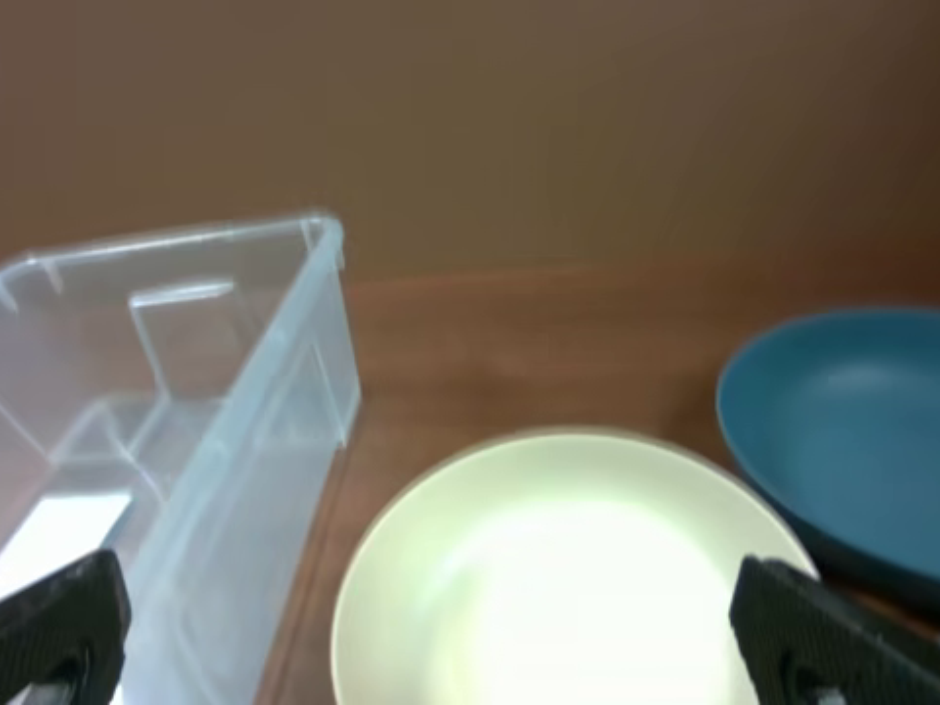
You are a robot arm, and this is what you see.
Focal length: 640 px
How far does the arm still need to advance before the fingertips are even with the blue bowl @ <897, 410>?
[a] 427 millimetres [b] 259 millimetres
b
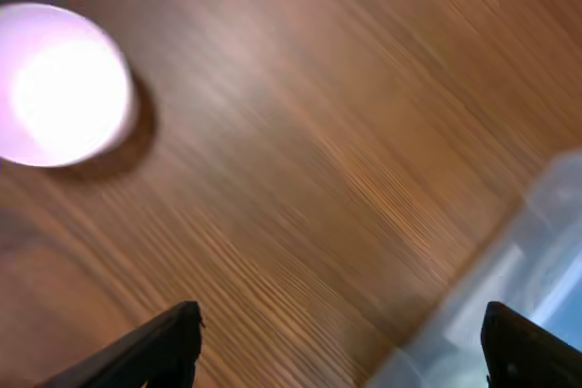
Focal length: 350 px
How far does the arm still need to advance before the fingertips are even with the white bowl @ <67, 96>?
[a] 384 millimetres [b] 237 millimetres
b
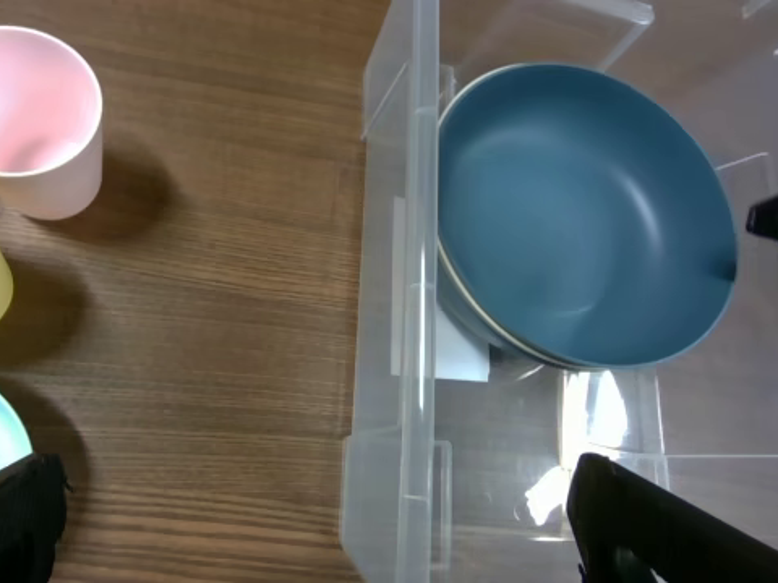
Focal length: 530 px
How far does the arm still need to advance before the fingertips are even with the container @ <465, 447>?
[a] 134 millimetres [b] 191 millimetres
b
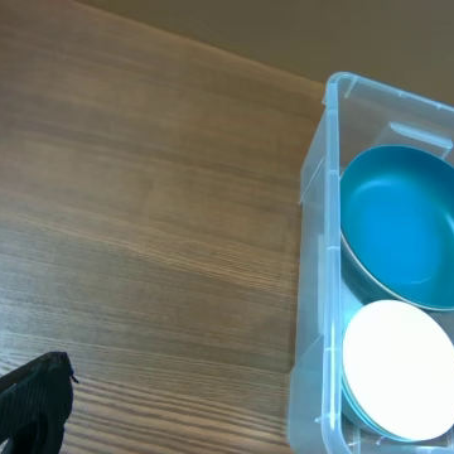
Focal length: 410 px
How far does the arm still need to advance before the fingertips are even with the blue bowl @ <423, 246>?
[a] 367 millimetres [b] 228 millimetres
a
